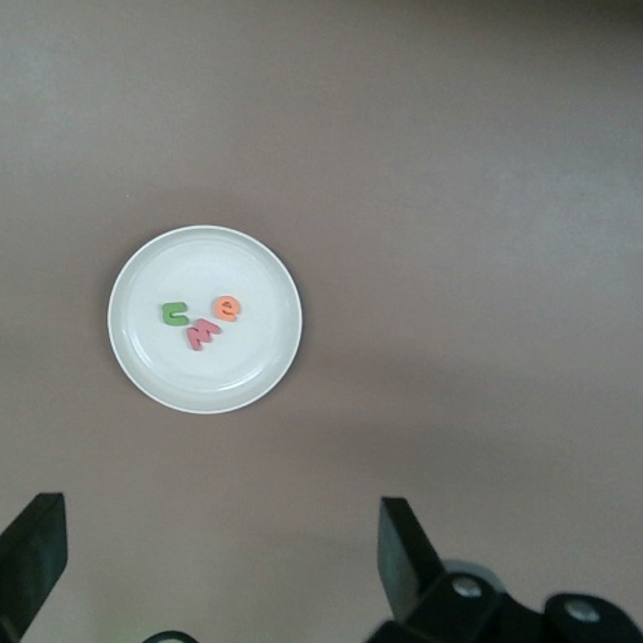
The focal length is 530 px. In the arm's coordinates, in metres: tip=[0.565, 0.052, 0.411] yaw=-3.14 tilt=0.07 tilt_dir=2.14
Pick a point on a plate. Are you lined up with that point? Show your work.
Plate: at (196, 368)
Spot straight below the gripper: (234, 305)
Error right in the picture ≈ -0.043 m
Error up in the picture ≈ -0.068 m
Picture right, in the arm's axes = (cos(yaw), sin(yaw)) = (cos(-3.14), sin(-3.14)) = (-1.000, -0.002)
Picture up, in the arm's axes = (-sin(yaw), cos(yaw)) = (0.002, -1.000)
Move = error right × picture right + error up × picture up = -0.043 × (-1.000, -0.002) + (-0.068) × (0.002, -1.000) = (0.043, 0.068) m
Target = tip + move = (0.565, 0.052) + (0.043, 0.068) = (0.608, 0.120) m
Distance to move = √(0.043² + 0.068²) = 0.080 m
Lined up (within 0.02 m)? 0.080 ≥ 0.02, so no
